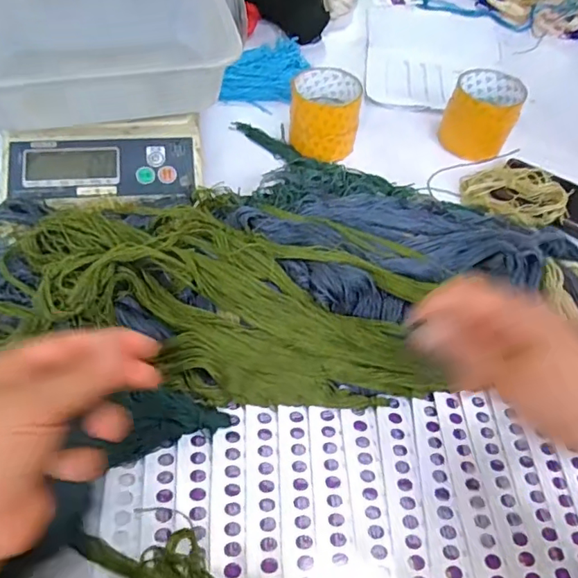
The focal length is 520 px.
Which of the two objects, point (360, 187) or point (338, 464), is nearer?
point (338, 464)

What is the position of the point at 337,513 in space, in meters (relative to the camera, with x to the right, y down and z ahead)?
(0.036, 0.165, 0.386)

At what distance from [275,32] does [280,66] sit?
0.117 meters

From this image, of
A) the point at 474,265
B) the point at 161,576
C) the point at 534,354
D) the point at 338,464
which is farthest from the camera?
the point at 474,265

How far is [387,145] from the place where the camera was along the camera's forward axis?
66.0 centimetres

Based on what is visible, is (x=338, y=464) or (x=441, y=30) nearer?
(x=338, y=464)

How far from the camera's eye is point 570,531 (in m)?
0.388

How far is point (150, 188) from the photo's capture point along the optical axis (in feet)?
1.769

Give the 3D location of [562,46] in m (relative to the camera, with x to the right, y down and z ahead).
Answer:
(0.452, -0.401, 0.864)

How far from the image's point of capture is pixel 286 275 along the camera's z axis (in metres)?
0.434

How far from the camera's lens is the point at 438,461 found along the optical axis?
0.414 m

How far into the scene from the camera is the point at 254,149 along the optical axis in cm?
64.8

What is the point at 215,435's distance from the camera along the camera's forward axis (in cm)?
40.9

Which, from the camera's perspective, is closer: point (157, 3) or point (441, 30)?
point (157, 3)

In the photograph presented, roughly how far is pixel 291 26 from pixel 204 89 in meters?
0.361

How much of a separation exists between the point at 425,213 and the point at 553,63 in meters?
0.522

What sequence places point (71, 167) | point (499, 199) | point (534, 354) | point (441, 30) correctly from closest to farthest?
point (534, 354) → point (71, 167) → point (499, 199) → point (441, 30)

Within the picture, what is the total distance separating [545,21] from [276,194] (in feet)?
2.179

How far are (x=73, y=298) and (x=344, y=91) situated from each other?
0.417 meters

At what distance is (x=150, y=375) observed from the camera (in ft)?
1.022

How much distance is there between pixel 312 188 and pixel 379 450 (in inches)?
11.09

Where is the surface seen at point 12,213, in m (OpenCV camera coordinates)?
(-0.258, -0.071, 0.488)

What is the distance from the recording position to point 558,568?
0.370 m
